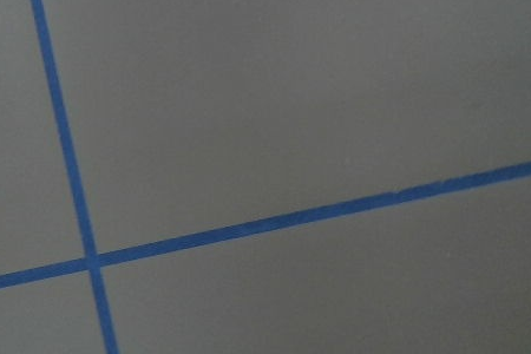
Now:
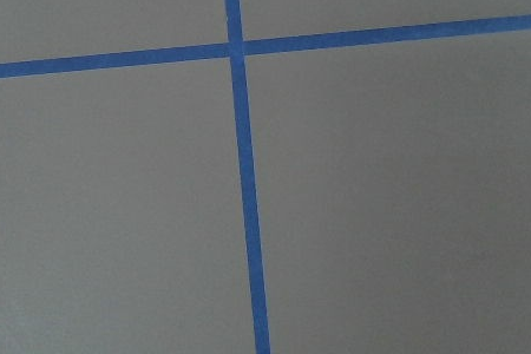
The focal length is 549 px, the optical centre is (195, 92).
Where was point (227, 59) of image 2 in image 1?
[86, 272]
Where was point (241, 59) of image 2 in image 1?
[98, 271]
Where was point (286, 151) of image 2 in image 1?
[146, 351]
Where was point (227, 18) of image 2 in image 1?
[82, 235]
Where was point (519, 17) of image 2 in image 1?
[332, 205]
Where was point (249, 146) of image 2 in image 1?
[114, 350]
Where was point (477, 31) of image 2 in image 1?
[297, 222]
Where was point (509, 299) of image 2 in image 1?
out of view
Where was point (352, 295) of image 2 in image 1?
out of view
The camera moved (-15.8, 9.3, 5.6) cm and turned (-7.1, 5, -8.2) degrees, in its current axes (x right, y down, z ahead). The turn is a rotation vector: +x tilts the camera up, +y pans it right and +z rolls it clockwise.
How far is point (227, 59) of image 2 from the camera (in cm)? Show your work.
Match in image 1: (86, 272)
Lens distortion: small
Corrected for the turn = (86, 272) rotated by (7.1, -5, 8.2) degrees = (20, 182)
Disparity in x = 20 - 227 = -207 px
Pixels from centre = 20 - 195 = -175 px
Depth = (focal length * move right - pixels from centre * move ahead) / disparity = (549 * (-15.8) - (-175) * 5.6) / (-207) = (-8674.2 - (-980)) / (-207) = -7694.2 / (-207) = 37.2 cm
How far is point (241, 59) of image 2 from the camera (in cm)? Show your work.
Match in image 1: (98, 271)
Lens distortion: small
Corrected for the turn = (98, 271) rotated by (7.1, -5, 8.2) degrees = (32, 183)
Disparity in x = 32 - 241 = -209 px
Pixels from centre = 32 - 195 = -163 px
Depth = (focal length * move right - pixels from centre * move ahead) / disparity = (549 * (-15.8) - (-163) * 5.6) / (-209) = (-8674.2 - (-912.8)) / (-209) = -7761.4 / (-209) = 37.1 cm
